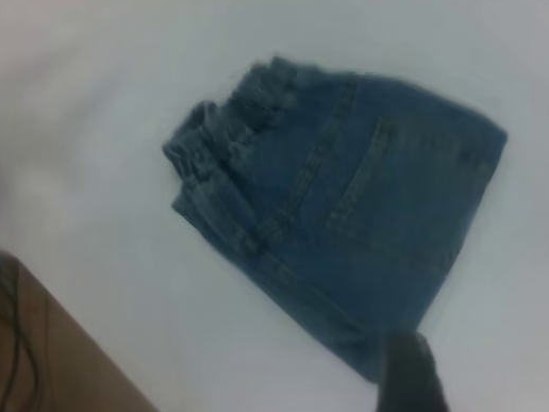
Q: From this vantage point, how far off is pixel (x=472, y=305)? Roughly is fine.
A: Approximately 0.57m.
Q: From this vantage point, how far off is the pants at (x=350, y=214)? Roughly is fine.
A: Approximately 0.59m.
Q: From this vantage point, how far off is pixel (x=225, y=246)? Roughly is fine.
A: Approximately 0.58m.
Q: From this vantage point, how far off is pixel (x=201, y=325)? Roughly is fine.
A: Approximately 0.57m.
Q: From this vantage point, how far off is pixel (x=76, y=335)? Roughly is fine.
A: Approximately 0.57m.
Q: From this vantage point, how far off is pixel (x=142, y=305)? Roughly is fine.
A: Approximately 0.58m.
